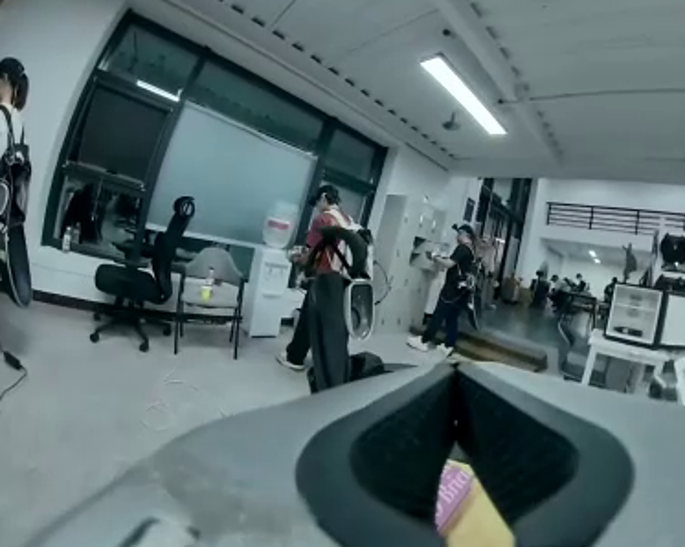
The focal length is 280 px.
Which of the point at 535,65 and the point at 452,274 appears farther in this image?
the point at 452,274

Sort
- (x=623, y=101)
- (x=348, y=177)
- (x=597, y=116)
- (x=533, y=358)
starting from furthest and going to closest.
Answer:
(x=348, y=177) > (x=533, y=358) > (x=597, y=116) > (x=623, y=101)

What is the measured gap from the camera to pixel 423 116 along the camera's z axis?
301.2 centimetres

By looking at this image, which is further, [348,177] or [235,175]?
[348,177]

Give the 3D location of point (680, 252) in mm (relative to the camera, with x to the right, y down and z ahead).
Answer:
(2847, -25, 1238)

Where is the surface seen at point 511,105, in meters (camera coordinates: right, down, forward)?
(1.430, -1.511, 1.851)

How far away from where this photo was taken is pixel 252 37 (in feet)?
7.12

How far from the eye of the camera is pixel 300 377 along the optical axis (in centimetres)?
226.1

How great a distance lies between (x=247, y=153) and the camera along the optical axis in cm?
293.4

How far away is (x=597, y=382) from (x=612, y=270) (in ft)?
11.91

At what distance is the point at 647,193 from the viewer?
2.73 metres

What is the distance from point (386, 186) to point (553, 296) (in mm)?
3784

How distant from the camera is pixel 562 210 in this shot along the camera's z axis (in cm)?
380.7

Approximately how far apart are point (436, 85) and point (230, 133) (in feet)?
7.20

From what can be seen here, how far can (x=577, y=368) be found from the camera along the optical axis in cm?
178.1

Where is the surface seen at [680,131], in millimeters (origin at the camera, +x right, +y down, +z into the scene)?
(2961, -1213, 1032)

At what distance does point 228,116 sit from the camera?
272.5 cm

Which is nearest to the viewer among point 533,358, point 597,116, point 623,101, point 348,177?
point 623,101

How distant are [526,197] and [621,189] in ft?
6.12

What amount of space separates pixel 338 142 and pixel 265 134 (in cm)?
96.7

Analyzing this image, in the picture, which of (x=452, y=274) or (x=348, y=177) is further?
(x=348, y=177)

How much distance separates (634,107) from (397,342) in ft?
11.55

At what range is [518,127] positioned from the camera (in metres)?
2.35
